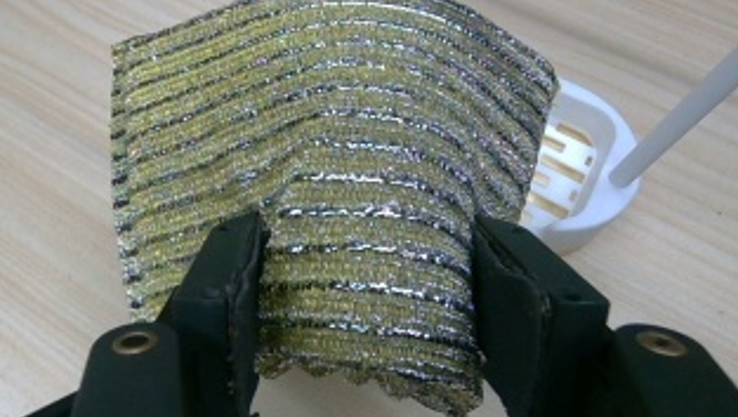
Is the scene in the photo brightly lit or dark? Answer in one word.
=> Bright
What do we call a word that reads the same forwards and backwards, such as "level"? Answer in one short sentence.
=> It is called a palindrome.
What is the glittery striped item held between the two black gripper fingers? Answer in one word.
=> Cloth
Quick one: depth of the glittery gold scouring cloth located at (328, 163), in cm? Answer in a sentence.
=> In camera coordinates, the glittery gold scouring cloth located at (328, 163) has a depth of 9.2 centimeters.
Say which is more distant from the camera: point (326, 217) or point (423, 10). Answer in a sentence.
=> When point (326, 217) and point (423, 10) are compared by camera distance, the farther is point (423, 10).
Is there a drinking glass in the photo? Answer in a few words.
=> No, there isn't one.
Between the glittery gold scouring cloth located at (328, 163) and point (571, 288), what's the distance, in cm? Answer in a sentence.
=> The estimated distance from point (571, 288) to the glittery gold scouring cloth located at (328, 163) is 4.4 centimeters.
